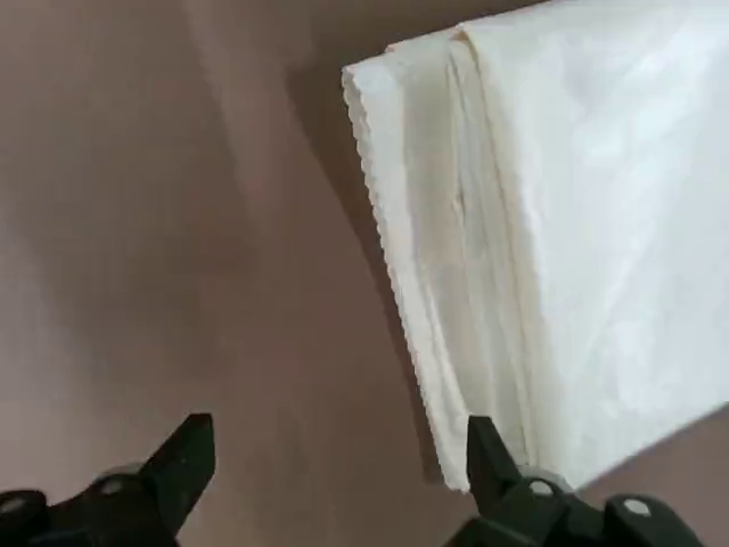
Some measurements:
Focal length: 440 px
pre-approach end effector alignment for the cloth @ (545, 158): right by 0.08 meters, then up by 0.10 meters
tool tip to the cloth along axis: 0.05 meters
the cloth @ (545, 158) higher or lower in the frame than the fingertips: higher
